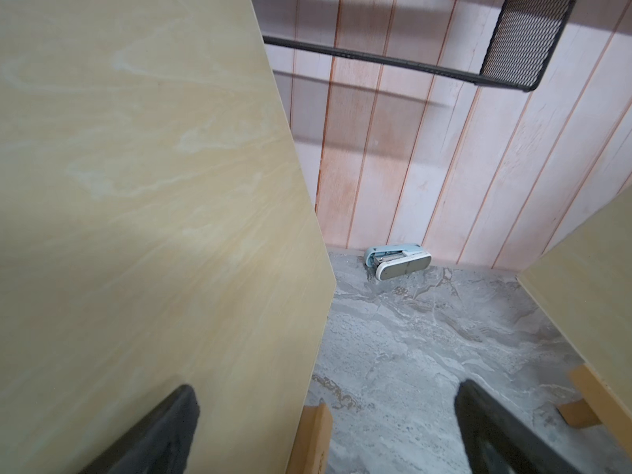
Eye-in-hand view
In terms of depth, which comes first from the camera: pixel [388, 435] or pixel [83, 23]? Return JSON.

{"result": "pixel [83, 23]"}

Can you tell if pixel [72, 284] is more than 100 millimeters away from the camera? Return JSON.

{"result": false}

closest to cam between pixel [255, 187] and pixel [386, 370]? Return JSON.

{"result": "pixel [255, 187]"}

